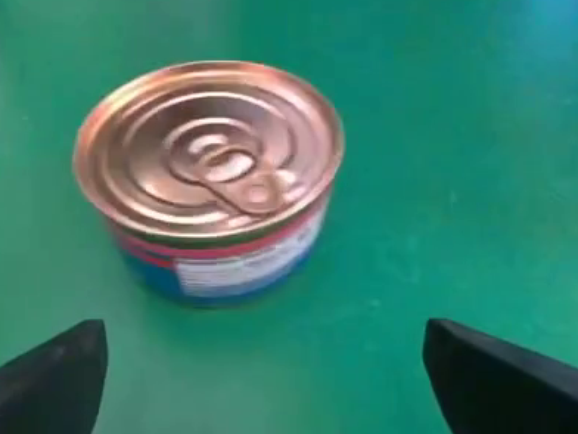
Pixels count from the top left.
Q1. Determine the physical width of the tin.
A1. 8.2 cm

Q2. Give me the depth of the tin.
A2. 15.1 cm

